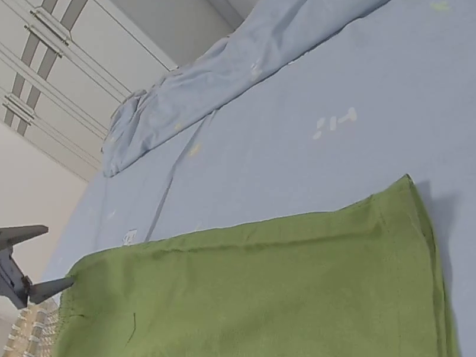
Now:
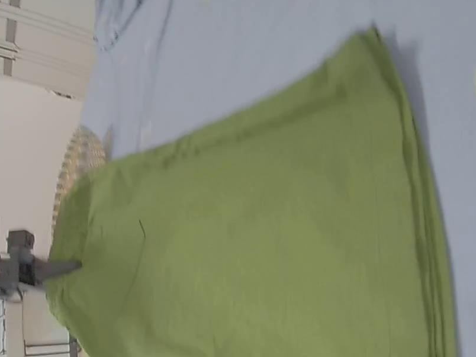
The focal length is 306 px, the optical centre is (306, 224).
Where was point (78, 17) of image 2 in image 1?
[99, 113]
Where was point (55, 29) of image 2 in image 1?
[75, 115]
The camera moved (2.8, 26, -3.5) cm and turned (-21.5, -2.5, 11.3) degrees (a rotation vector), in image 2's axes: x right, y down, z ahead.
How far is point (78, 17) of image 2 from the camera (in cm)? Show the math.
In image 1: (99, 113)
Lens distortion: too large to triangulate
Depth by eye ≈ 122.5 cm
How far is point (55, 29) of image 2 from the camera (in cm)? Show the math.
In image 1: (75, 115)
Lens distortion: too large to triangulate
Depth by eye ≈ 126.1 cm
